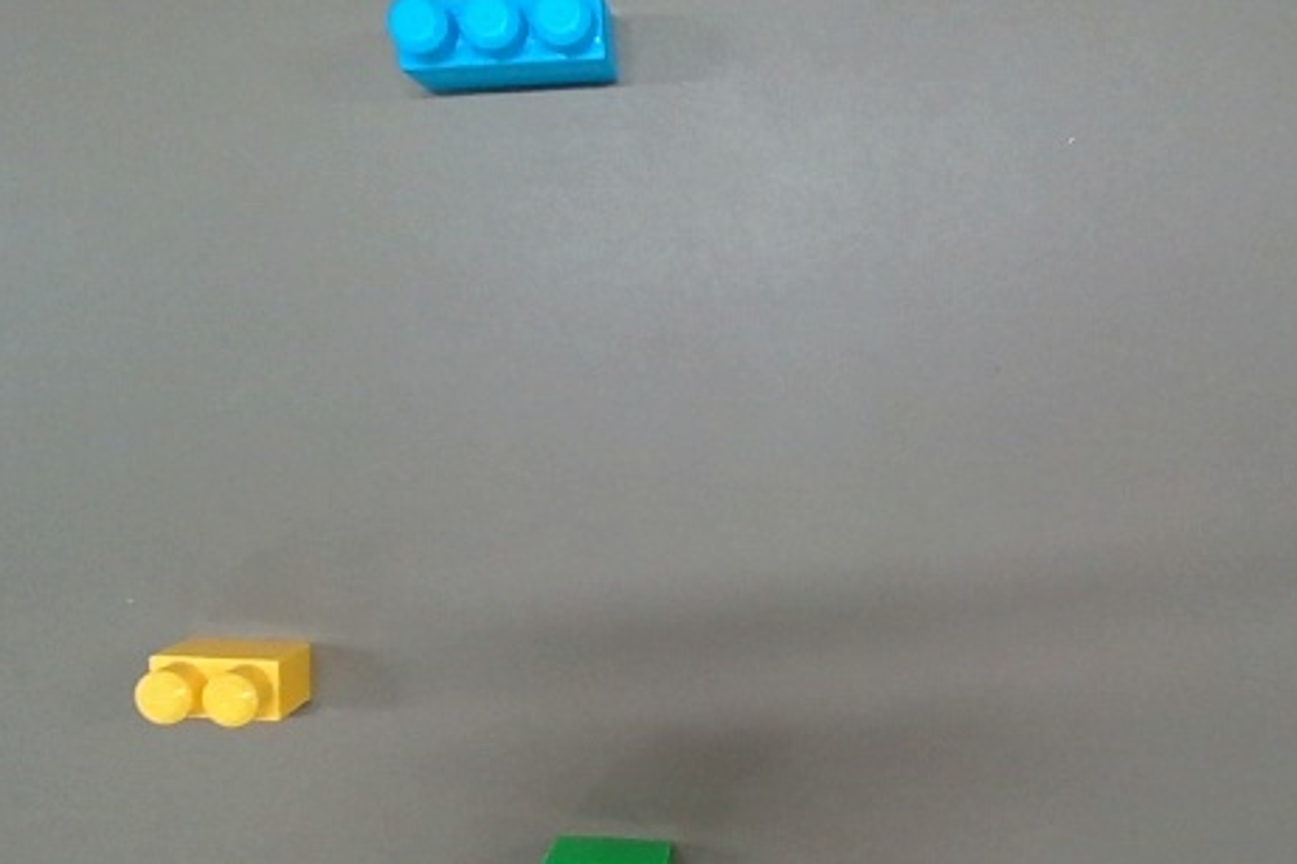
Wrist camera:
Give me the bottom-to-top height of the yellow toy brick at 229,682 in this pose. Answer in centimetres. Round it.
5
